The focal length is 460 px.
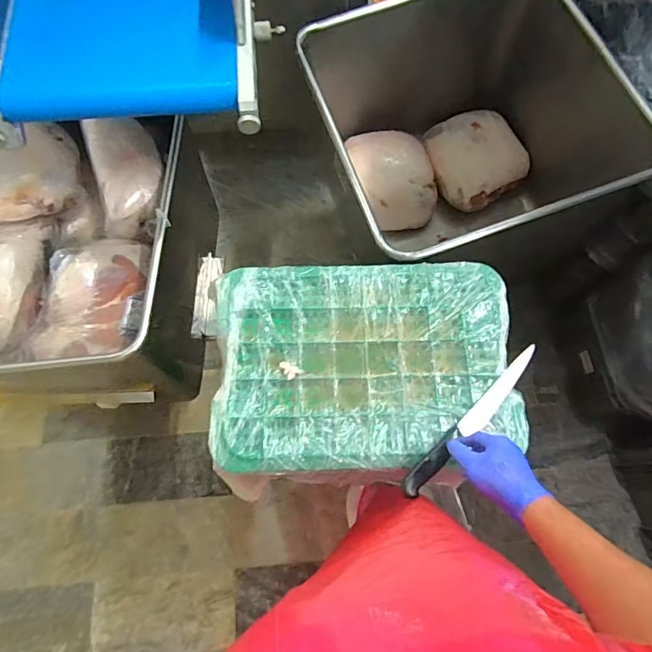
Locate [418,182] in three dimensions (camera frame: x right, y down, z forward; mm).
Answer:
(283, -438, 1410)

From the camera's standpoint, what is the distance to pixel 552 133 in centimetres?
131.8

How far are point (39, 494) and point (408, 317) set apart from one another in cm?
127.2

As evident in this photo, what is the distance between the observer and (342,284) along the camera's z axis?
832 mm

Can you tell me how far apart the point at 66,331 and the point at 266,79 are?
1067 mm

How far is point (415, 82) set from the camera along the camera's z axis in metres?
1.436

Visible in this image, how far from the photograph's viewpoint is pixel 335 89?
1.415m

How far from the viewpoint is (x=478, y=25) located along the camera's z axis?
128.8cm

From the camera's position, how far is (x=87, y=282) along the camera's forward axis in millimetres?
949

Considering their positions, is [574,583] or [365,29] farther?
[365,29]

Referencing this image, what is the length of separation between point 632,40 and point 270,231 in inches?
45.60

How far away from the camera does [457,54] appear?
4.484 feet

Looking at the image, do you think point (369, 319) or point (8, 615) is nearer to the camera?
point (369, 319)

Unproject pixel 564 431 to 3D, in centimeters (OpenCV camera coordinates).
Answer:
(72.2, 32.0, 140.4)

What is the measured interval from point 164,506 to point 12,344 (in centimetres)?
70.7

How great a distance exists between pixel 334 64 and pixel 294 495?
128.6 cm

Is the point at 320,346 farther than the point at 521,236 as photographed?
No

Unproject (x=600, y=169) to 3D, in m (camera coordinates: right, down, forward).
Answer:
(0.719, -0.410, 1.212)

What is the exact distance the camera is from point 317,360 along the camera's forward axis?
2.593 feet

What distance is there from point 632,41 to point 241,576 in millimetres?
1738

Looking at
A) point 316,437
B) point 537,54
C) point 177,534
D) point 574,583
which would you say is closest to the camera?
point 574,583

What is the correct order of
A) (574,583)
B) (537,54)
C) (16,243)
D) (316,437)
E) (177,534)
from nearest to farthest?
(574,583), (316,437), (16,243), (537,54), (177,534)

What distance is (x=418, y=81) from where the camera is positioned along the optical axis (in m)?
1.434
